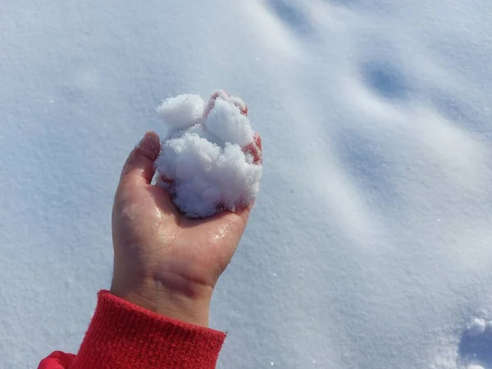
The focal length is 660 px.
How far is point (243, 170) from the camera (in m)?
0.399
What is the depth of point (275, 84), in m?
0.526
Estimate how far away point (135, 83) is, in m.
0.507
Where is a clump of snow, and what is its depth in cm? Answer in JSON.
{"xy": [208, 154], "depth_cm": 40.0}
